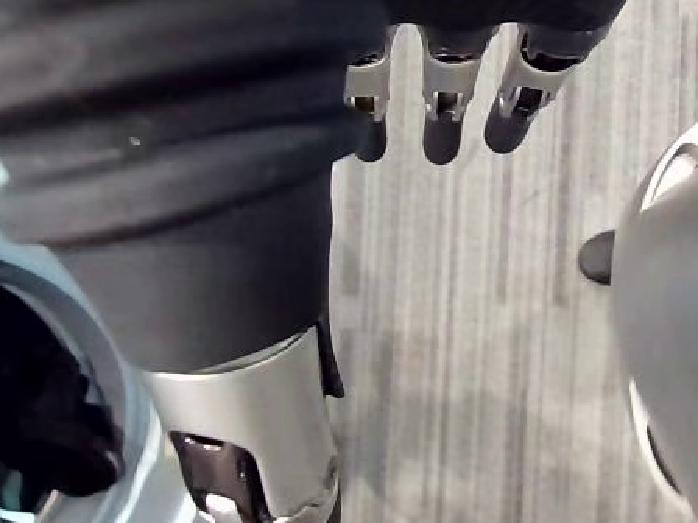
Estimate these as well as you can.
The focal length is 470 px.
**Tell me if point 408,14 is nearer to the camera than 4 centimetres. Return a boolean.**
False

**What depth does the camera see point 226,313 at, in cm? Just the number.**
6.3

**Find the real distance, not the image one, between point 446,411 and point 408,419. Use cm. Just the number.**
5.3

